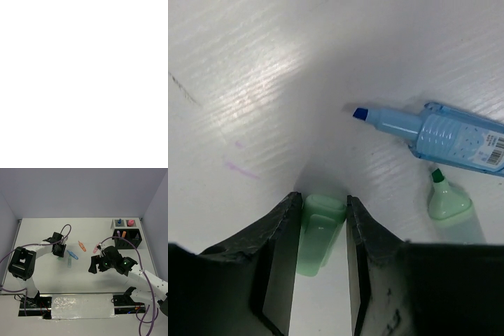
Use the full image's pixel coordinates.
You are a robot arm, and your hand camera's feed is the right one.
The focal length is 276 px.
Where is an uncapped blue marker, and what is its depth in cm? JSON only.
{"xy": [460, 140], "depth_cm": 12.5}
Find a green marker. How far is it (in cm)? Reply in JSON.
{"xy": [450, 208], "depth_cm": 14.5}
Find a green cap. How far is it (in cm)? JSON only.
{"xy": [318, 241], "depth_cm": 13.9}
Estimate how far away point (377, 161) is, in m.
0.14
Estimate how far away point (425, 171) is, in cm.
14.5
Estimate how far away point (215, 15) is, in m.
0.11
